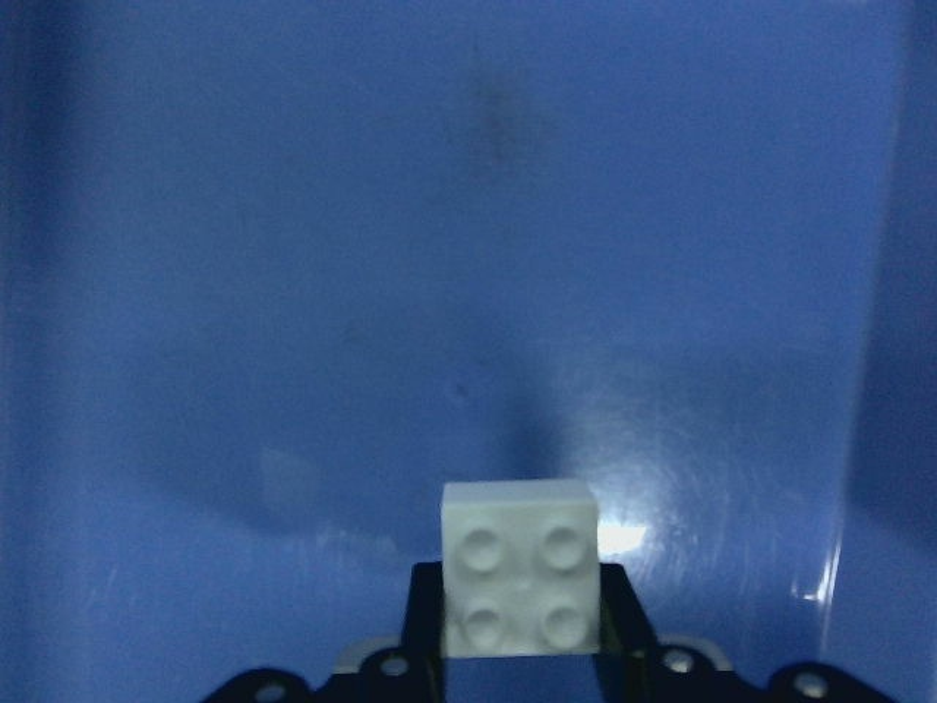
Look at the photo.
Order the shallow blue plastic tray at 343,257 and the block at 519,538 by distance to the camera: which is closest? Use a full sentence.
Of the shallow blue plastic tray at 343,257 and the block at 519,538, the lower depth value goes to the block.

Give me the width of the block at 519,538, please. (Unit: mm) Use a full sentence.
Side to side, the width of the block at 519,538 is about 30 millimetres.

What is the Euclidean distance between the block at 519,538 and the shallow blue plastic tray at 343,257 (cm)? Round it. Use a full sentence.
distance from the block at 519,538 to the shallow blue plastic tray at 343,257 is roughly 8 centimetres

